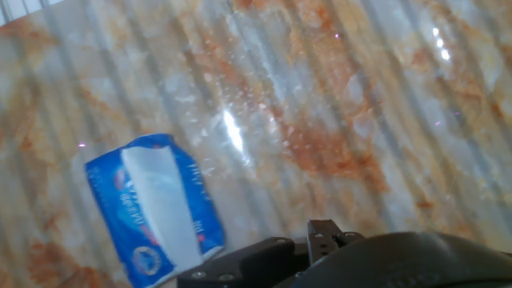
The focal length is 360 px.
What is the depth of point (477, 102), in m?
0.444
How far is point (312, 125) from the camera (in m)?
0.431
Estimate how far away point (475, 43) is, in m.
0.451
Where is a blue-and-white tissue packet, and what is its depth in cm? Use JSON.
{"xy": [154, 202], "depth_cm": 35.1}
